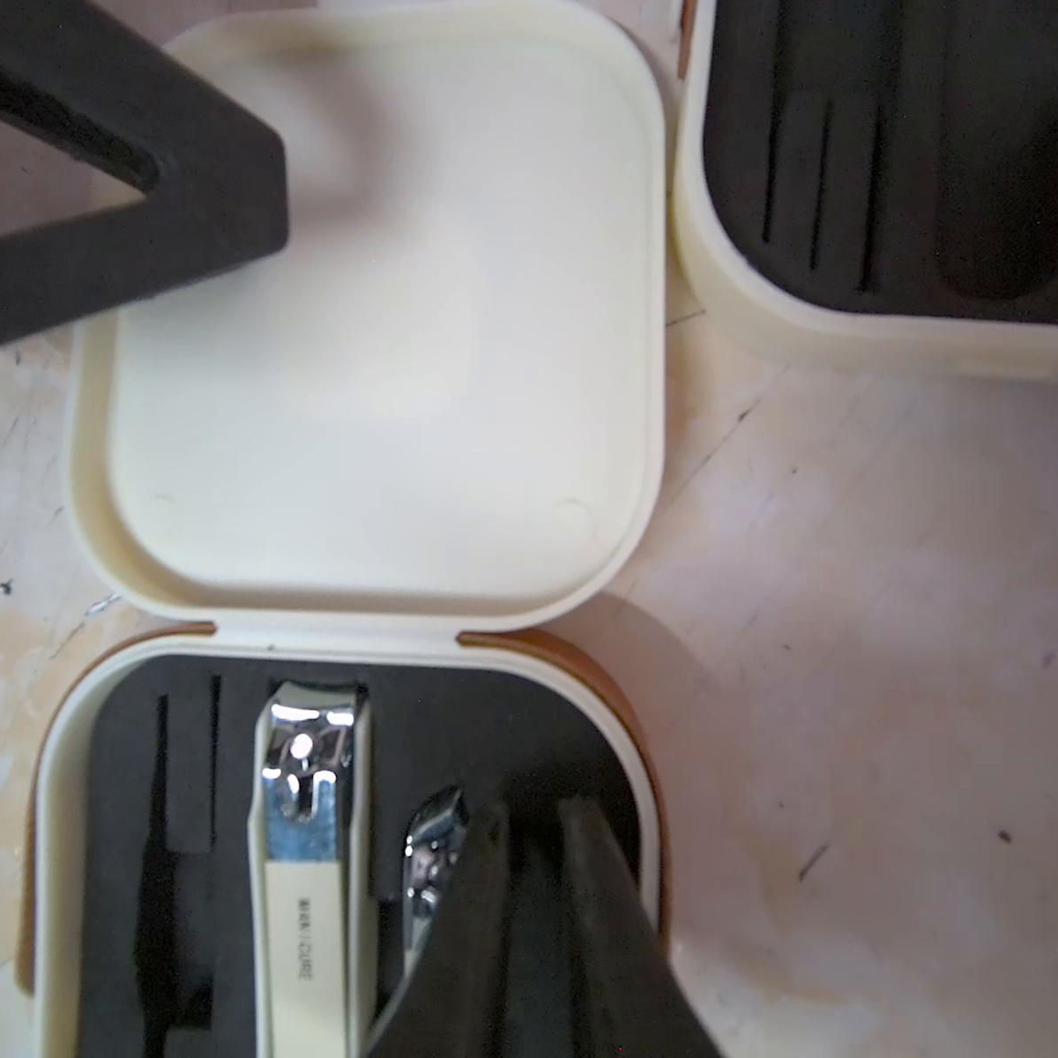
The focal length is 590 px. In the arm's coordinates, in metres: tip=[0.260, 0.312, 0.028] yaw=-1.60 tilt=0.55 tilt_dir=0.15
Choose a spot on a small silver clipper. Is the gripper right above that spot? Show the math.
Small silver clipper: pixel (433, 853)
Going straight down, the gripper lands at: (529, 851)
Offset right in the picture ~ -0.016 m
Offset up in the picture ~ 0.000 m
Picture right, in the arm's axes = (cos(yaw), sin(yaw)) = (cos(-1.60), sin(-1.60)) = (-0.029, -1.000)
Picture up, in the arm's axes = (-sin(yaw), cos(yaw)) = (1.000, -0.029)
Move = offset right * picture right + offset up * picture up = -0.016 * (-0.029, -1.000) + 0.000 * (1.000, -0.029) = (0.000, 0.016) m
New position = tip + move = (0.260, 0.312) + (0.000, 0.016) = (0.260, 0.328) m
Length of the move = sqrt(0.000**2 + 0.016**2) = 0.016 m
Lined up (within 0.02 m)? 0.016 < 0.02, so yes
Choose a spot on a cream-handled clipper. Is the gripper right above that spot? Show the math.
Cream-handled clipper: pixel (310, 871)
Going straight down, the gripper lands at: (529, 851)
Offset right in the picture ~ -0.037 m
Offset up in the picture ~ -0.003 m
Picture right, in the arm's axes = (cos(yaw), sin(yaw)) = (cos(-1.60), sin(-1.60)) = (-0.029, -1.000)
Picture up, in the arm's axes = (-sin(yaw), cos(yaw)) = (1.000, -0.029)
Move = offset right * picture right + offset up * picture up = -0.037 * (-0.029, -1.000) + (-0.003) * (1.000, -0.029) = (-0.002, 0.037) m
New position = tip + move = (0.260, 0.312) + (-0.002, 0.037) = (0.258, 0.349) m
Length of the move = sqrt((-0.002)**2 + 0.037**2) = 0.037 m
Lined up (within 0.02 m)? 0.037 >= 0.02, so no
